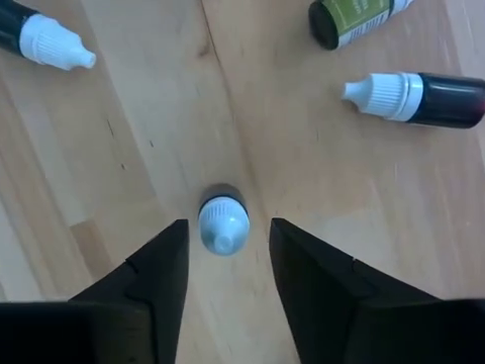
Q: Current distance from fingertips to the dropper bottle at 222,222 (metres)?
A: 0.009 m
